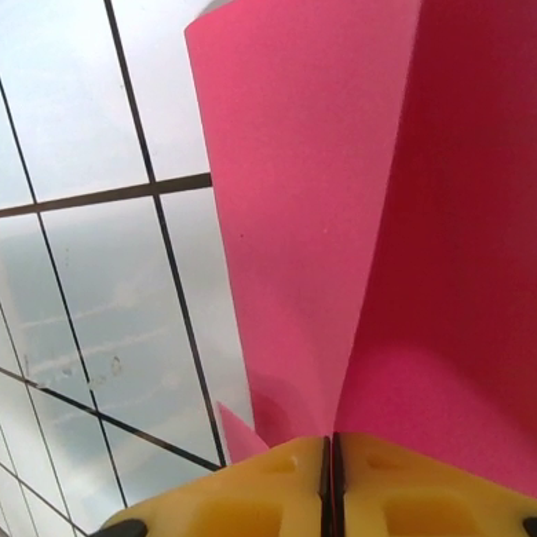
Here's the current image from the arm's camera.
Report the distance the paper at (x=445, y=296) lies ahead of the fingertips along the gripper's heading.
2.3 cm.
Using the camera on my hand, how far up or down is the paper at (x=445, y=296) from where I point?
Up by 1.9 cm.
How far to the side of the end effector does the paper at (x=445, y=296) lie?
Right by 2.2 cm.
